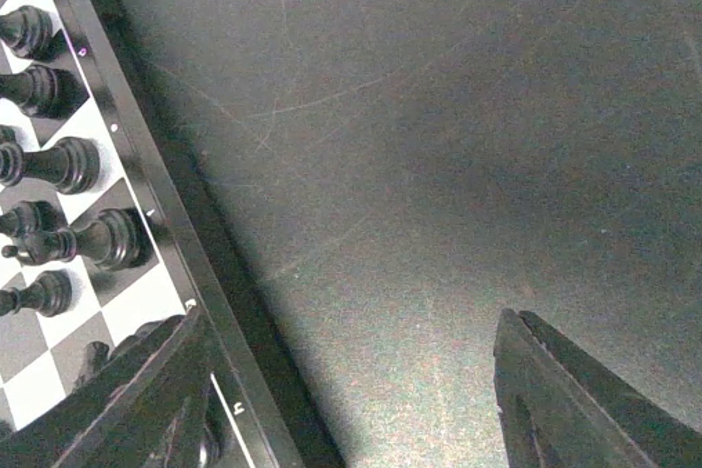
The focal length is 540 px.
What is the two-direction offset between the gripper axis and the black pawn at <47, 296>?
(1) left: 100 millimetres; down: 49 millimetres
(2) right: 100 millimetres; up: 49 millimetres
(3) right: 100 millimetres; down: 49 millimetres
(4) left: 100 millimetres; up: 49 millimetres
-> (1) left: 100 millimetres; down: 49 millimetres
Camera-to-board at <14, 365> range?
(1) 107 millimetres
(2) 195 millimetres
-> (2) 195 millimetres
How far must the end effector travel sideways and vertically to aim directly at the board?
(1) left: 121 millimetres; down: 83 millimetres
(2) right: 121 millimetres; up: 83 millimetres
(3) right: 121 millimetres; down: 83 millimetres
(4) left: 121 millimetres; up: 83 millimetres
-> (1) left: 121 millimetres; down: 83 millimetres
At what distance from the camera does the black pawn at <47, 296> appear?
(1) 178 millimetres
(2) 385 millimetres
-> (1) 178 millimetres
